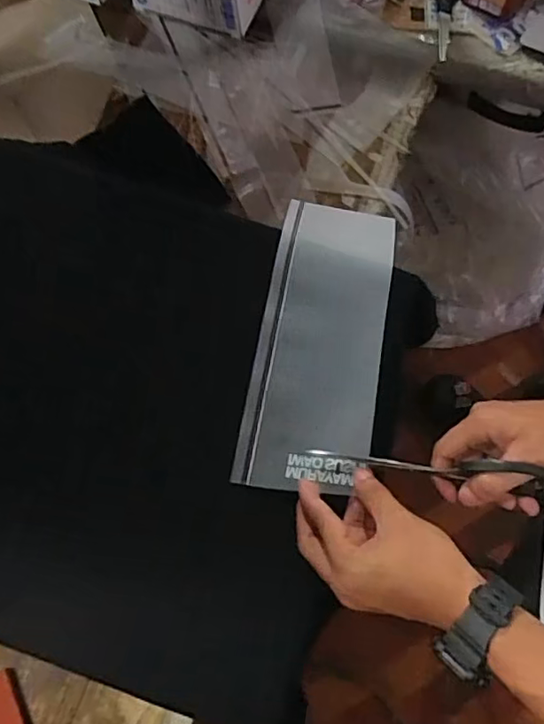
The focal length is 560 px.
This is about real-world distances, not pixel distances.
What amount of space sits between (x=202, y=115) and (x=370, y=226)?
0.324 m

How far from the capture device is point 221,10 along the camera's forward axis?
0.678m

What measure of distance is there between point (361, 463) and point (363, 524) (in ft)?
0.151

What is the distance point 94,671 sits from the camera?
456 mm

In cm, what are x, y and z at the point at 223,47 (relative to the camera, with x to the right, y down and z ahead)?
(-6.1, -43.2, 74.3)

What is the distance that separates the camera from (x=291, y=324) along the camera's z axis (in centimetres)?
50.8

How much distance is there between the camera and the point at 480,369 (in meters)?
1.290

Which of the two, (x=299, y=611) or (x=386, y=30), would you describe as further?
(x=386, y=30)

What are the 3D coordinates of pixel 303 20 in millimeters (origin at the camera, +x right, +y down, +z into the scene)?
(46, -462, 718)

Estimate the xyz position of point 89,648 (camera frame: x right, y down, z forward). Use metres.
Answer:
(-0.131, 0.211, 0.463)

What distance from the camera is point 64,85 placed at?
0.747 metres

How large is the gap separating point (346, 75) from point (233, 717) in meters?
0.713

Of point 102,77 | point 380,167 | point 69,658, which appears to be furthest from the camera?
point 102,77

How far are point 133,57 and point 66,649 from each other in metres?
0.692

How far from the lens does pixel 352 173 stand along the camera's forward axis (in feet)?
2.205

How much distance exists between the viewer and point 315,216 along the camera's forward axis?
53.6 centimetres

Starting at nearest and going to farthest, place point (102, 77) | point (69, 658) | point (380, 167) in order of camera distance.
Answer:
point (69, 658) → point (380, 167) → point (102, 77)

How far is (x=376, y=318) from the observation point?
1.609ft

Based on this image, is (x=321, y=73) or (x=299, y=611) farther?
(x=321, y=73)

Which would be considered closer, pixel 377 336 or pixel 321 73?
pixel 377 336

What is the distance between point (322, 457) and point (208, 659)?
0.173 meters

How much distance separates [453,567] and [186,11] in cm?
71.0

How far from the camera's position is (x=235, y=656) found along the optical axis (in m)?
0.460
